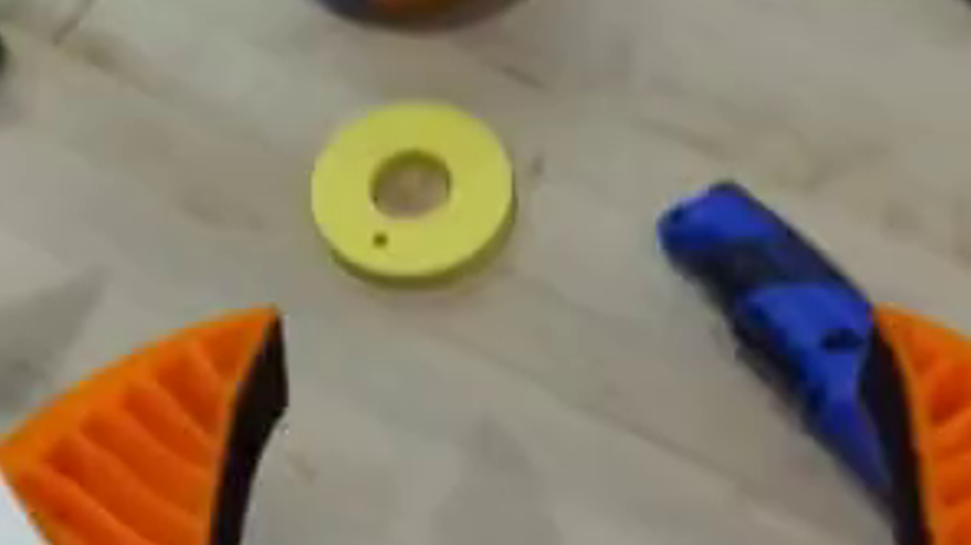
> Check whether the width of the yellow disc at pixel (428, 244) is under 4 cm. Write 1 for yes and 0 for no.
0
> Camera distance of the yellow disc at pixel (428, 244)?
~514 mm
